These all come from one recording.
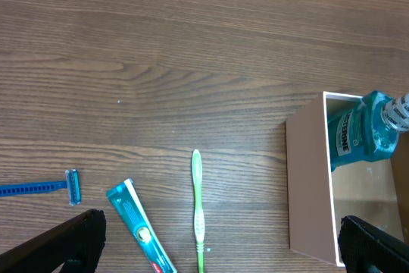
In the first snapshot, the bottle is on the right.
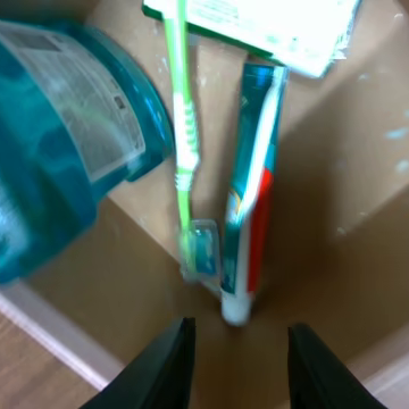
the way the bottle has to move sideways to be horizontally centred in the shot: right.
